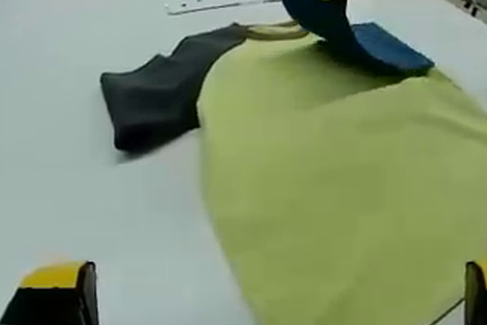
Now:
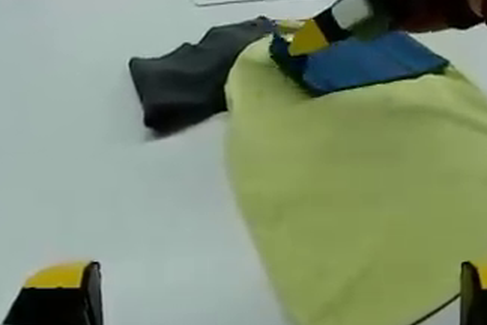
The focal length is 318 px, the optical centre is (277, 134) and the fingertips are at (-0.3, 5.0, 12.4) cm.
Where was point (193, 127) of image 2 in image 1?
[165, 146]
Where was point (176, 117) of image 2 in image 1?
[148, 136]
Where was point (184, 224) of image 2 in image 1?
[158, 250]
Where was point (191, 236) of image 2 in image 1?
[166, 262]
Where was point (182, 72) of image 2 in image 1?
[152, 90]
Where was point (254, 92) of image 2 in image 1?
[229, 104]
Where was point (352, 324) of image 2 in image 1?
out of view
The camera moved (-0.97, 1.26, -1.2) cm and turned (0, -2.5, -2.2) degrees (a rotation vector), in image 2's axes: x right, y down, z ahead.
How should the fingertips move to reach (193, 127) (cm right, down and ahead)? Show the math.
In image 1: (165, 146)
Lens distortion: too large to triangulate
Depth by eye ≈ 29.0 cm
Right of the camera ≈ -7.9 cm
Down from the camera ≈ -0.7 cm
From the fingertips = (right, down, depth) - fingertips = (-7.9, -0.7, 29.0) - (-0.3, 5.0, 12.4) = (-7.6, -5.7, 16.6) cm
Is that point where the fingertips would close? no
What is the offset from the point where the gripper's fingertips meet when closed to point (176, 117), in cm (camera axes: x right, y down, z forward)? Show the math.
In image 1: (148, 136)
Lens distortion: too large to triangulate
Depth by eye ≈ 29.6 cm
Right of the camera ≈ -9.7 cm
Down from the camera ≈ -1.7 cm
From the fingertips = (right, down, depth) - fingertips = (-9.7, -1.7, 29.6) - (-0.3, 5.0, 12.4) = (-9.4, -6.7, 17.2) cm
Is that point where the fingertips would close? no
